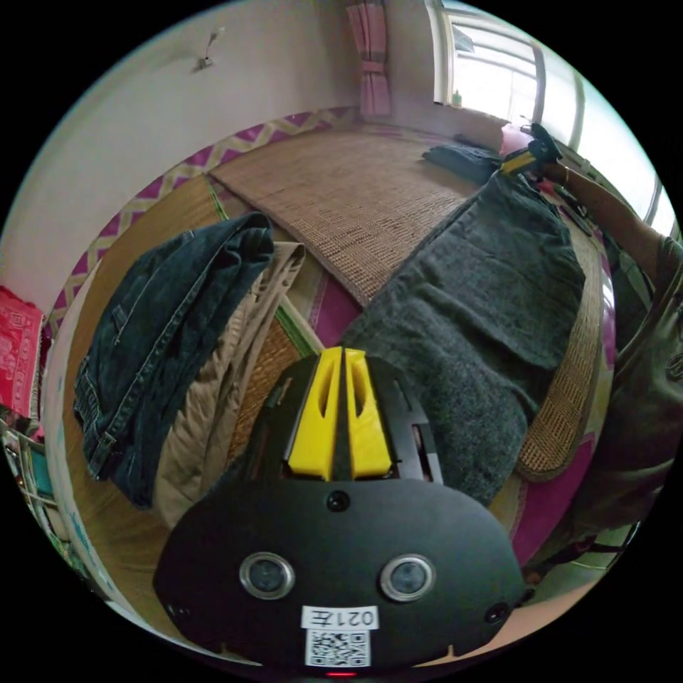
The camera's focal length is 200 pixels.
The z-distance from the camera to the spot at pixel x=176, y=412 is 160 millimeters.
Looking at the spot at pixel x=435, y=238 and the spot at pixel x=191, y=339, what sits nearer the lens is the spot at pixel x=191, y=339.
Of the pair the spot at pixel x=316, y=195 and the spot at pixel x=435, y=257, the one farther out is the spot at pixel x=316, y=195.
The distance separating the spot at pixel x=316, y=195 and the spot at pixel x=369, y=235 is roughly 238 millimeters.
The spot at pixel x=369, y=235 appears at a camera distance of 335 millimeters.
